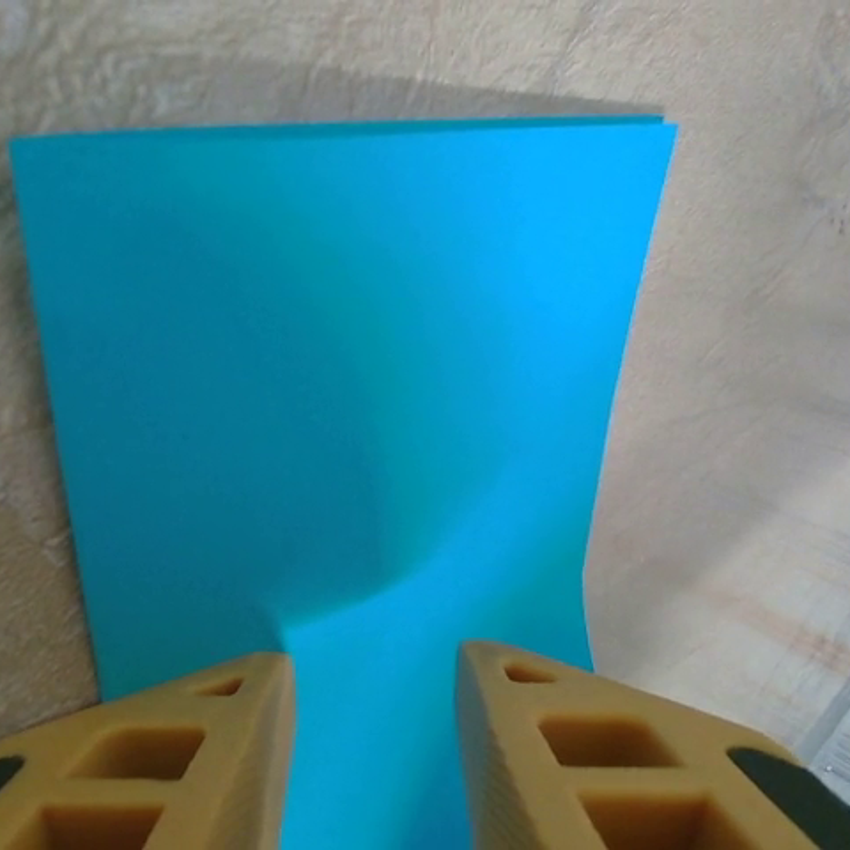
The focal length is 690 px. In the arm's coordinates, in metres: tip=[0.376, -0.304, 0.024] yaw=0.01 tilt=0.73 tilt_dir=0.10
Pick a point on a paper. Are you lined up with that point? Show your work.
Paper: at (333, 344)
Where the gripper would land, going straight down: (336, 649)
Gap right in the picture ≈ -0.003 m
Gap up in the picture ≈ 0.046 m
Picture right, in the arm's axes = (cos(yaw), sin(yaw)) = (cos(0.01), sin(0.01)) = (1.000, 0.010)
Picture up, in the arm's axes = (-sin(yaw), cos(yaw)) = (-0.010, 1.000)
Move = gap right × picture right + gap up × picture up = -0.003 × (1.000, 0.010) + 0.046 × (-0.010, 1.000) = (-0.003, 0.046) m
Target = tip + move = (0.376, -0.304) + (-0.003, 0.046) = (0.373, -0.258) m
Length of the move = √((-0.003)² + 0.046²) = 0.046 m
Lined up (within 0.02 m)? 0.046 ≥ 0.02, so no
